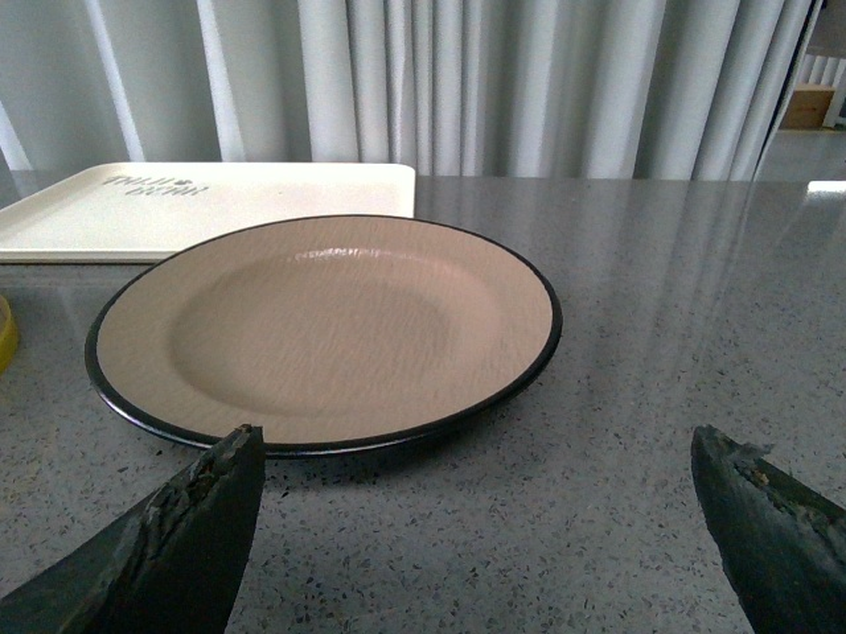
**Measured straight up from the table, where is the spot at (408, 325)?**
0.022 m.

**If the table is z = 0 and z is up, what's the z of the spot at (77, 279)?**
0.000 m.

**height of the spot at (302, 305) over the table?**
0.023 m.

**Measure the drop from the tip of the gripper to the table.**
0.102 m.

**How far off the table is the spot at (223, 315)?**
0.028 m.

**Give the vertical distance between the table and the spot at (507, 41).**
0.153 m.

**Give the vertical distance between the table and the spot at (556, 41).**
0.154 m.

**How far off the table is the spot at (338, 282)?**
0.026 m.

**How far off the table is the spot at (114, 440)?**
0.000 m.

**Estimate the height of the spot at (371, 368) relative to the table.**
0.018 m.

